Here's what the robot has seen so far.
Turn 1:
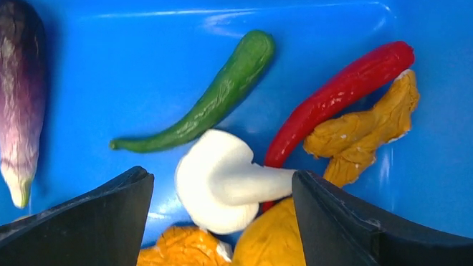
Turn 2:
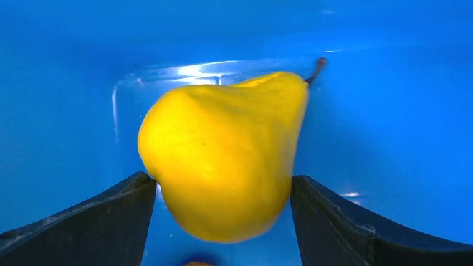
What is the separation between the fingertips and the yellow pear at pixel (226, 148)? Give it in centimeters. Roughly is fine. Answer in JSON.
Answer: {"value_cm": 4}
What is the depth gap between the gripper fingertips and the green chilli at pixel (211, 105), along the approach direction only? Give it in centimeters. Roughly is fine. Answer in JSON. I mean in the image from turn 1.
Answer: {"value_cm": 9}
